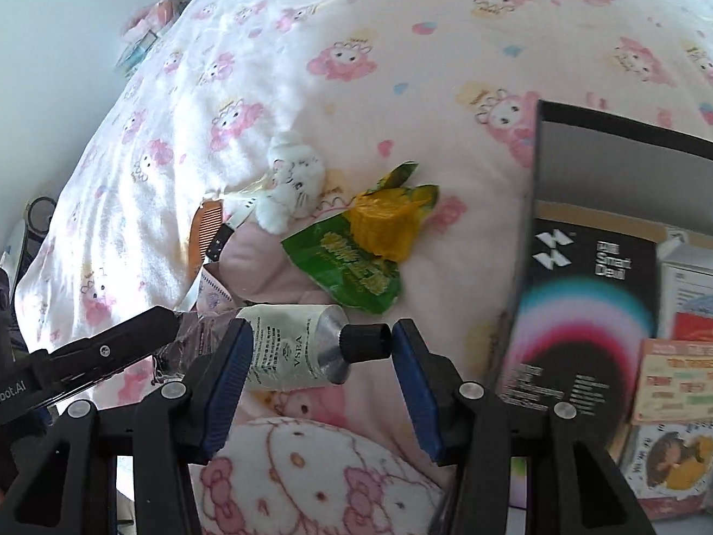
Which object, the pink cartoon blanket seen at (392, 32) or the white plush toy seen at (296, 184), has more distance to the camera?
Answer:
The pink cartoon blanket
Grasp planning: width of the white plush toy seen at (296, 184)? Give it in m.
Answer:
~0.050 m
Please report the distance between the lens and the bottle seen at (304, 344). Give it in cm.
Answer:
~12.0 cm
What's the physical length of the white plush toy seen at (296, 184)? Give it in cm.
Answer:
~9.4 cm
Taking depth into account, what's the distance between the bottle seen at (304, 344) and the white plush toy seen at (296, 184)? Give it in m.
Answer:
~0.205 m
